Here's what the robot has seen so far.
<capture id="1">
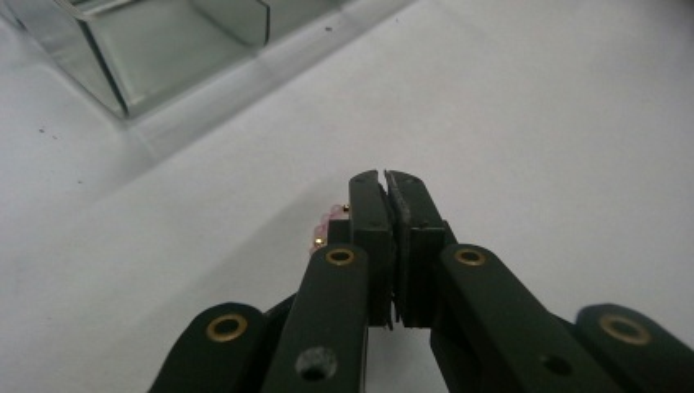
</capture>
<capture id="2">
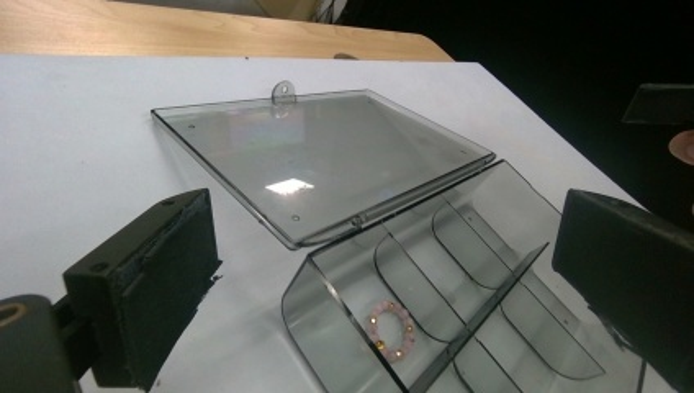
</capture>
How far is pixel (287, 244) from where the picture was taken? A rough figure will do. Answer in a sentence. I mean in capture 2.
Its depth is about 13 centimetres.
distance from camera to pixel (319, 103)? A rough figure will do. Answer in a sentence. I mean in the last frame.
I'd estimate 27 centimetres.
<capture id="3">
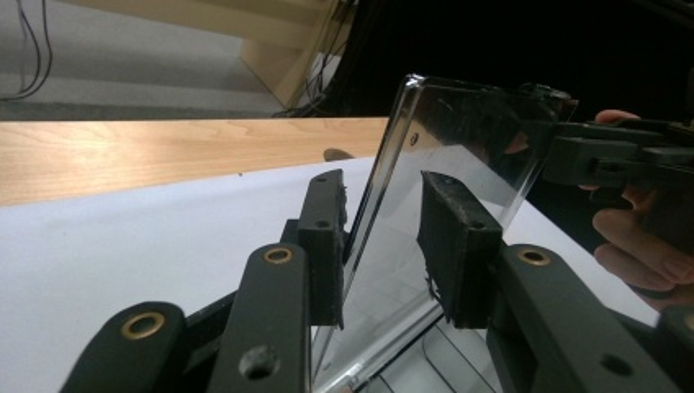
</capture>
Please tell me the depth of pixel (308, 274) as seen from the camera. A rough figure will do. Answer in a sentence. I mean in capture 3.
It's 7 centimetres away.
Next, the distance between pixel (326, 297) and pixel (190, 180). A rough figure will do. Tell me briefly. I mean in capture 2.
Roughly 10 centimetres.
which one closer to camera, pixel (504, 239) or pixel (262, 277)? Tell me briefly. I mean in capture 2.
pixel (262, 277)
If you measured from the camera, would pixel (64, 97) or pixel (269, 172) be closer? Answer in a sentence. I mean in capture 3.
The closer one is pixel (269, 172).
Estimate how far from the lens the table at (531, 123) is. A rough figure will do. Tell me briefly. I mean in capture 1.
Around 17 centimetres.
